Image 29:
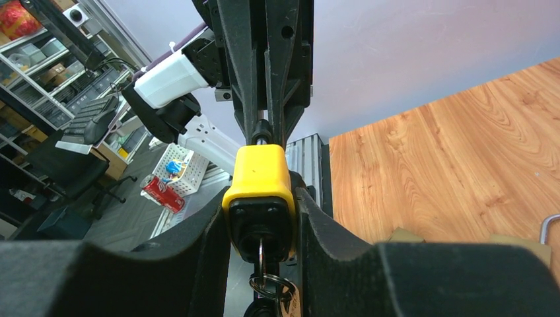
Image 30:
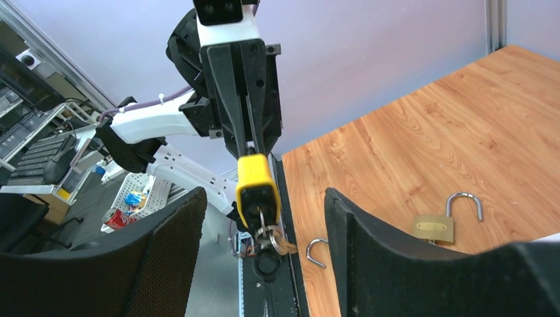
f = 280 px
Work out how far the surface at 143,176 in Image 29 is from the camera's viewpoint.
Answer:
3418 millimeters
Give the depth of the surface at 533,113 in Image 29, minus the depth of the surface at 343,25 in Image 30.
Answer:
-190 millimeters
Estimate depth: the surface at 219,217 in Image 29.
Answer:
106 millimeters
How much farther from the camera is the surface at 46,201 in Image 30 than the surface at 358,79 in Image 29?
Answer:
2616 millimeters
